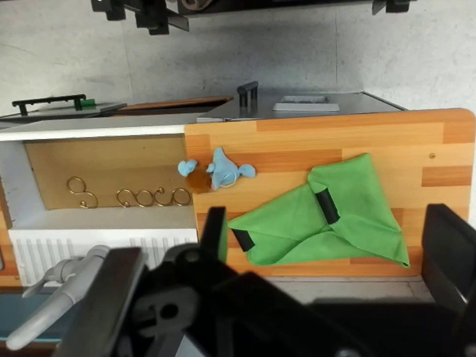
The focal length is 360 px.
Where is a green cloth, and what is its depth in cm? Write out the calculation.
Position in the image: (361, 193)
Edge pixels: (242, 249), (390, 209)
Size in the image = √((390 - 242)² + (249 - 209)²) = 153 px
Actual size ≈ 23.4 cm
Distance = focal length × actual size / size in the image = 360 × 23.4 / 153 = 55.1 cm
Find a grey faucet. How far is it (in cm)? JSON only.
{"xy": [70, 292], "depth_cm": 44.1}
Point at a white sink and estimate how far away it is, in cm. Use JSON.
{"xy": [99, 220], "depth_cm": 65.0}
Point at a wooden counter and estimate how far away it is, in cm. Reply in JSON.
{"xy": [412, 131], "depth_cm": 50.2}
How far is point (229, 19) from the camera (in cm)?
108.3
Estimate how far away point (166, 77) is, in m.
1.162
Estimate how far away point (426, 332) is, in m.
0.085
